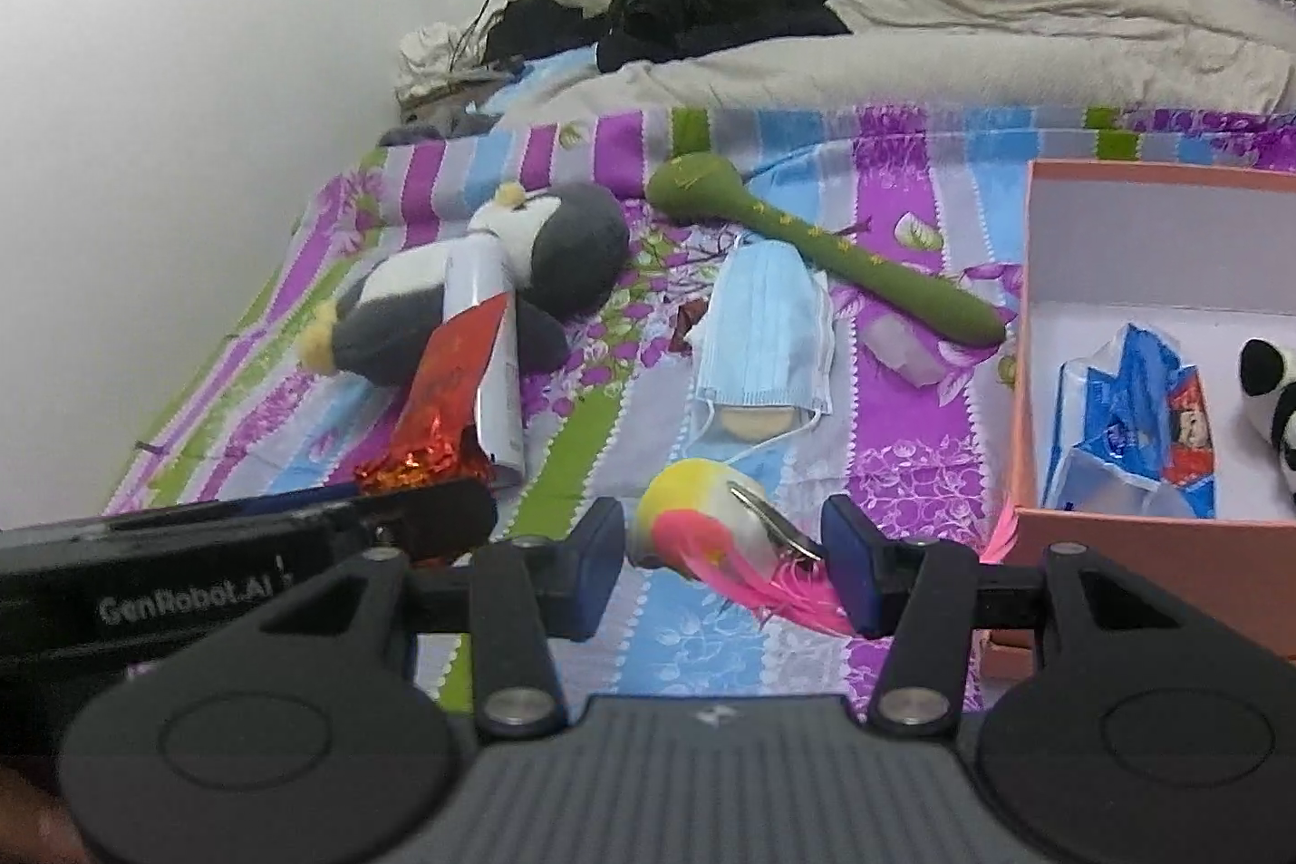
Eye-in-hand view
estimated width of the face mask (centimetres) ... 10
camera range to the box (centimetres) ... 38
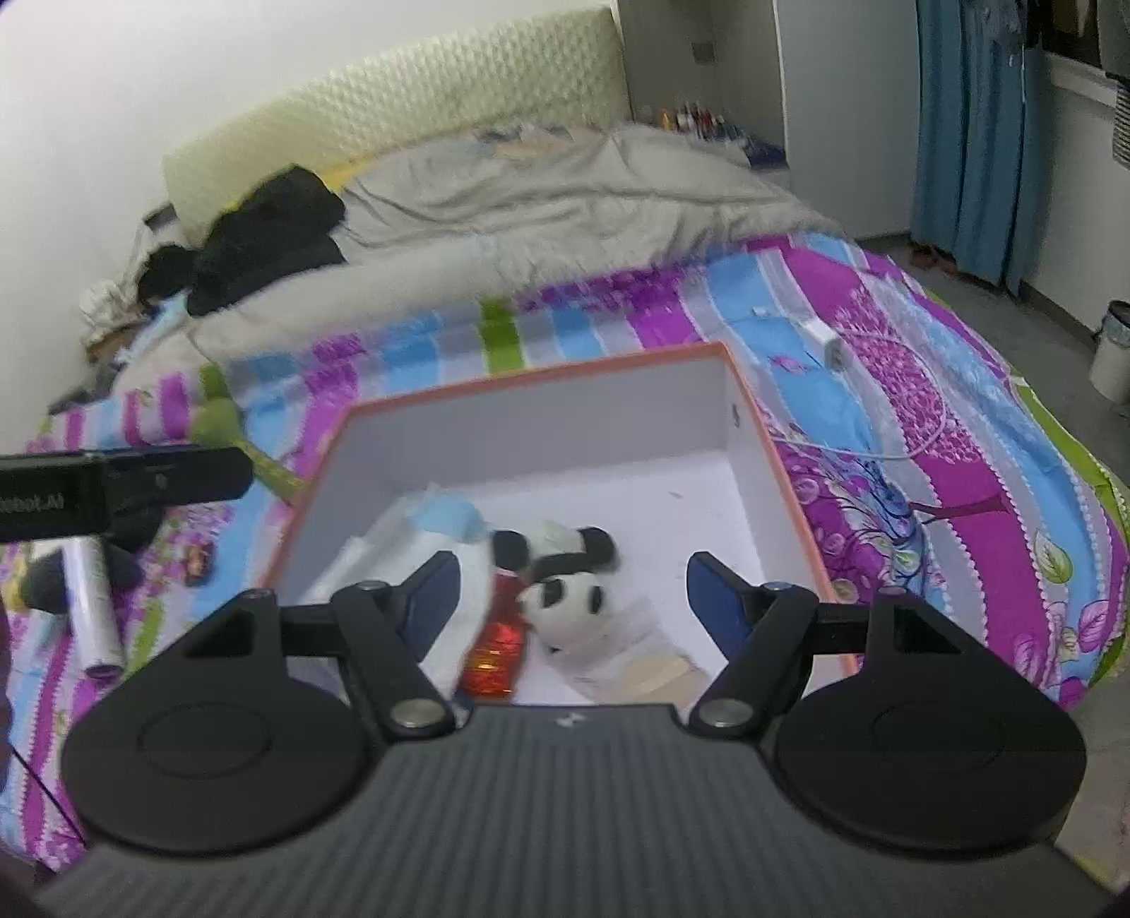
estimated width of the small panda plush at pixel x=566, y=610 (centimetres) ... 5
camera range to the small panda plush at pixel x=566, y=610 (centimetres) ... 32
